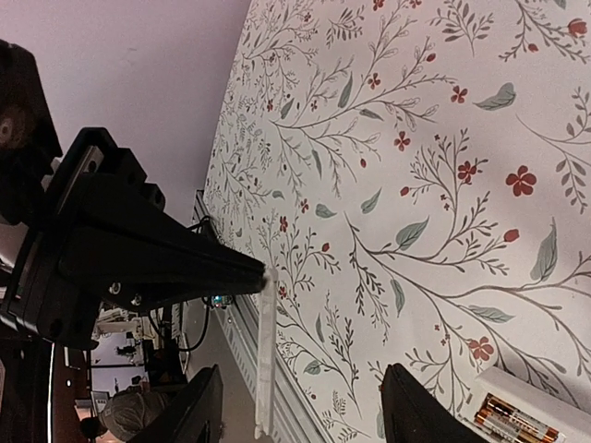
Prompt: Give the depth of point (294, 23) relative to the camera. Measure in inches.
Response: 13.9 inches.

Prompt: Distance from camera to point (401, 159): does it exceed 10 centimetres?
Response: Yes.

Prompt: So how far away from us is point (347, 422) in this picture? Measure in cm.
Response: 24.1 centimetres.

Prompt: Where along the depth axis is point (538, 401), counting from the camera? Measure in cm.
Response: 10.3 centimetres.

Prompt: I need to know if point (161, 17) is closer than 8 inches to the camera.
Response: No.

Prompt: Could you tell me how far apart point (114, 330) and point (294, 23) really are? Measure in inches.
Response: 54.7 inches.

